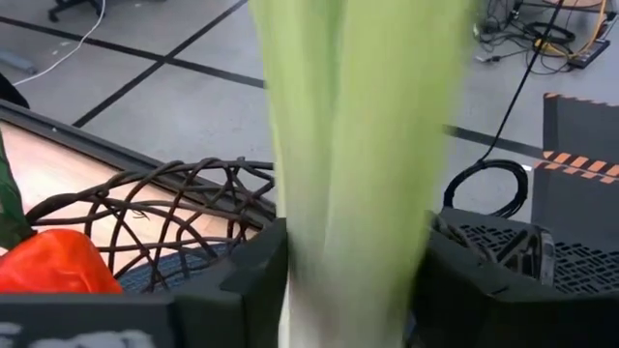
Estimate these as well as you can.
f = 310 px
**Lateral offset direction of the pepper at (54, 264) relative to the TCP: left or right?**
left

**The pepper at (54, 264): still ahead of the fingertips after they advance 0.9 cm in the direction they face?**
Yes.

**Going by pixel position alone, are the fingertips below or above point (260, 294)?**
Above.

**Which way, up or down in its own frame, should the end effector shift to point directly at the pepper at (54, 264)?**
Down.

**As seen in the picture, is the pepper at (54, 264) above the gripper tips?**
No.

